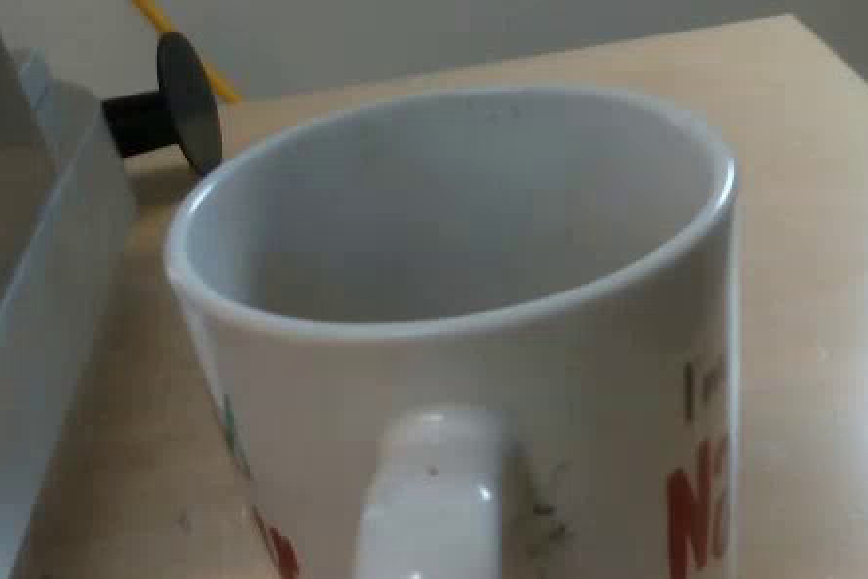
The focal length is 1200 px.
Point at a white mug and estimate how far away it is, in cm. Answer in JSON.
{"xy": [422, 420], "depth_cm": 15.0}
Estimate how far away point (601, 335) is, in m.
0.150
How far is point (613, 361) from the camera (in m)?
0.153
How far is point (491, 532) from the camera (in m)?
0.136
